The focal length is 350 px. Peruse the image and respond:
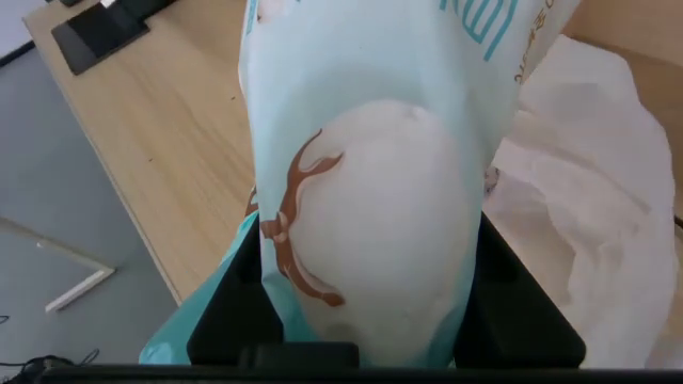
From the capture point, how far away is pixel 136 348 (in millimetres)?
1152
